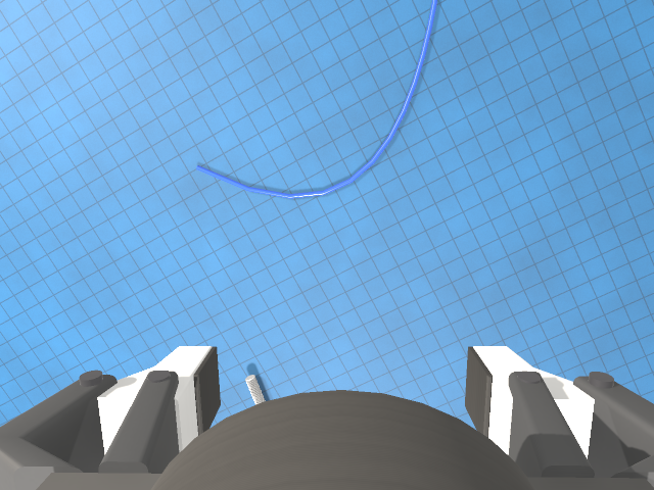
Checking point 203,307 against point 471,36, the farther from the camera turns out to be point 203,307.
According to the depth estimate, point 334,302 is 324 mm from the camera.
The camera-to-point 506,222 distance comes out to 304 mm.
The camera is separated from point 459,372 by 329 mm.
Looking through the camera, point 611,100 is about 284 mm away.
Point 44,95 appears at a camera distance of 305 mm.
